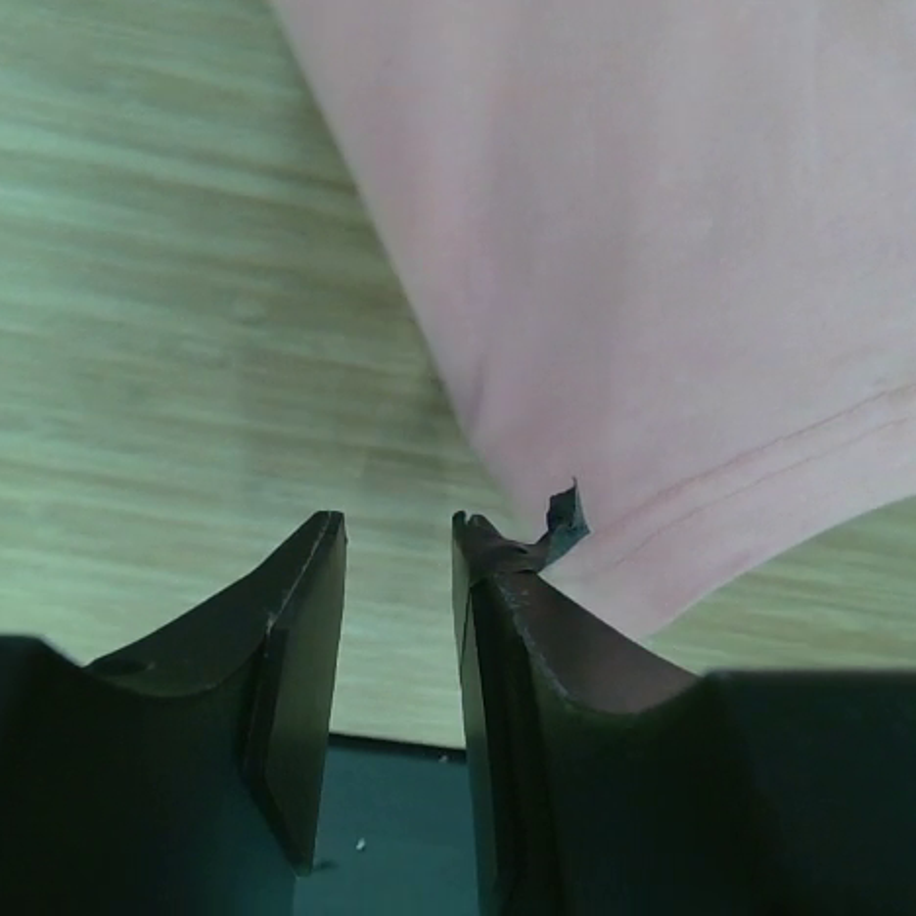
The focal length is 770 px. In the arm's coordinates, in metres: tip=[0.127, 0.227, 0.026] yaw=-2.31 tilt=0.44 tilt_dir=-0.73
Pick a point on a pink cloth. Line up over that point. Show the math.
Pink cloth: at (705, 226)
Where the gripper would land: (397, 490)
Gap right in the image ≈ 0.058 m
Gap up in the image ≈ 0.057 m
Image right, in the arm's axes = (cos(yaw), sin(yaw)) = (cos(-2.31), sin(-2.31)) = (-0.674, -0.739)
Image up, in the arm's axes = (-sin(yaw), cos(yaw)) = (0.739, -0.674)
Move = gap right × image right + gap up × image up = 0.058 × (-0.674, -0.739) + 0.057 × (0.739, -0.674) = (0.003, -0.081) m
Target = tip + move = (0.127, 0.227) + (0.003, -0.081) = (0.130, 0.146) m
Length of the move = √(0.003² + (-0.081)²) = 0.081 m
Lined up before moving (within 0.02 m)? 0.081 ≥ 0.02, so no
